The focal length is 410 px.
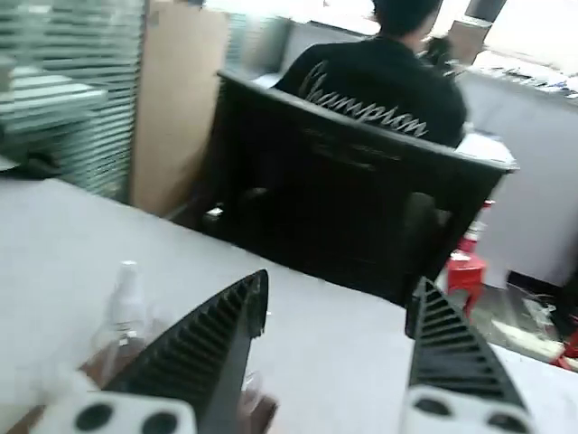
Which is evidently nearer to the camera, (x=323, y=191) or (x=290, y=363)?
(x=290, y=363)

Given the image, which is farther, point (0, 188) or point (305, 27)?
point (305, 27)

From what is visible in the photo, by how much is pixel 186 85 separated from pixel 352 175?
2.744ft

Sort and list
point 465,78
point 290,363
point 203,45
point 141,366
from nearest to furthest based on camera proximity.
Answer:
point 141,366 → point 290,363 → point 203,45 → point 465,78

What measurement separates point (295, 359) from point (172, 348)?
345 mm

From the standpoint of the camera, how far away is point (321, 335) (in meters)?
0.450

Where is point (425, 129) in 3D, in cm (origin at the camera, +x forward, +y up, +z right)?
(78.9, 16.9, 24.7)

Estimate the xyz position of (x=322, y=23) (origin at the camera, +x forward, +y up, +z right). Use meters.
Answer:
(1.959, 0.931, 0.118)

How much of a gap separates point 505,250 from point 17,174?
7.077 feet

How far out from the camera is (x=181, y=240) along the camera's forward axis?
0.531 m

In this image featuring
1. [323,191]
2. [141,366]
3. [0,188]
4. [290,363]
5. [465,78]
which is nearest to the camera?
[141,366]

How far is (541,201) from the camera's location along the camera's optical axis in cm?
198.3

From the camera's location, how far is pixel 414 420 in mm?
71

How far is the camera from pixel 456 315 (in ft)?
0.339

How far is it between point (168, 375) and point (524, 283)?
2368 millimetres

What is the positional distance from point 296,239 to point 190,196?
923mm

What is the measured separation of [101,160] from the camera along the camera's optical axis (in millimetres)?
1082

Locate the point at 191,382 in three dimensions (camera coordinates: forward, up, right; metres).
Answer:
(0.084, -0.034, -0.022)

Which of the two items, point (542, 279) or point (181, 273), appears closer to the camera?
point (181, 273)

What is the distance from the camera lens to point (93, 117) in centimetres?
100.4

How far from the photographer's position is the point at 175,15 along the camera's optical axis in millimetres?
1111

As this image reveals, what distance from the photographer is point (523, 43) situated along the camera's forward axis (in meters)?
1.915

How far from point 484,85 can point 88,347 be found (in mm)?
1946
